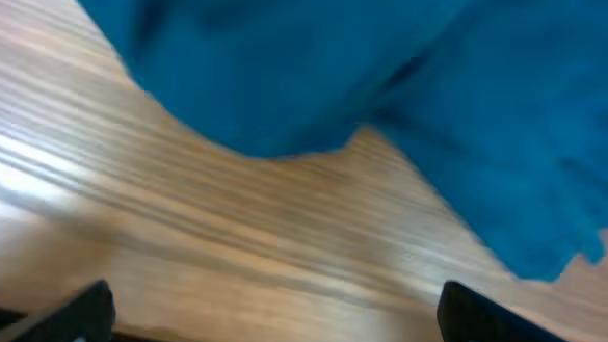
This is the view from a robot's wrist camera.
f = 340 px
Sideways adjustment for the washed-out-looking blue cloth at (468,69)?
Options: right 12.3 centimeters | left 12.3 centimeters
right 12.3 centimeters
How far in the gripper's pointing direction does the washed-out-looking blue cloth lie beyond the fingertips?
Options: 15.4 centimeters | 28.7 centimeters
15.4 centimeters
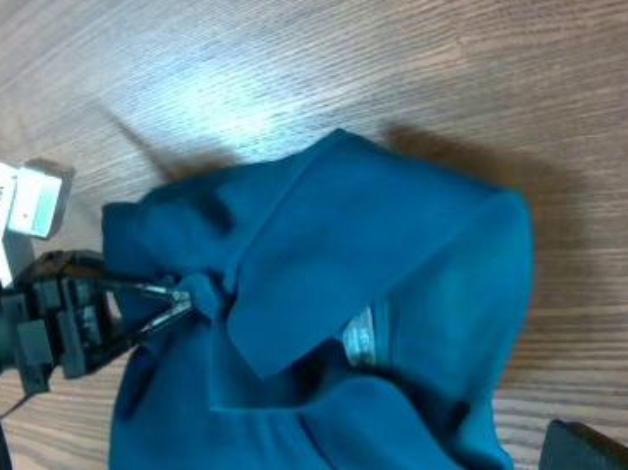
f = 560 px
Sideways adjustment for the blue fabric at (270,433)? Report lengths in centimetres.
left 1.1 centimeters
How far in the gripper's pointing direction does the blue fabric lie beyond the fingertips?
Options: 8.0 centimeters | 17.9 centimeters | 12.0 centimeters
17.9 centimeters
